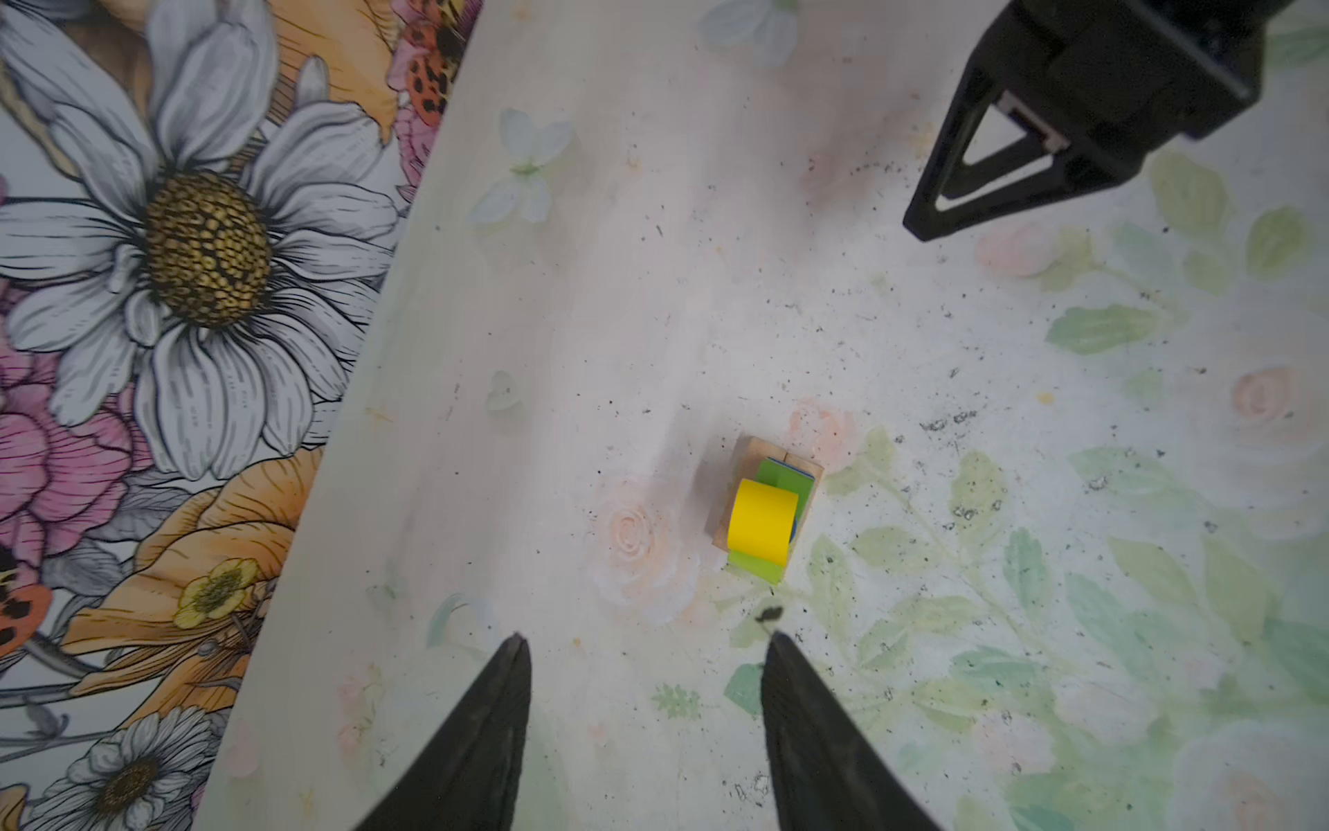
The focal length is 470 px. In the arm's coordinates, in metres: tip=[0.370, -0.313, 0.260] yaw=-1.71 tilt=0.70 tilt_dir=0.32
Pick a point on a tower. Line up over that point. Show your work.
Tower: at (765, 514)
Going straight down, the gripper lands at: (748, 554)
Error right in the image ≈ 0.011 m
Error up in the image ≈ 0.019 m
Image right, in the arm's axes = (cos(yaw), sin(yaw)) = (cos(-1.71), sin(-1.71)) = (-0.139, -0.990)
Image up, in the arm's axes = (-sin(yaw), cos(yaw)) = (0.990, -0.139)
Move = error right × image right + error up × image up = 0.011 × (-0.139, -0.990) + 0.019 × (0.990, -0.139) = (0.017, -0.014) m
New position = tip + move = (0.370, -0.313) + (0.017, -0.014) = (0.387, -0.327) m
Distance to move = √(0.017² + (-0.014)²) = 0.022 m
Already lined up (within 0.02 m)? 0.022 ≥ 0.02, so no
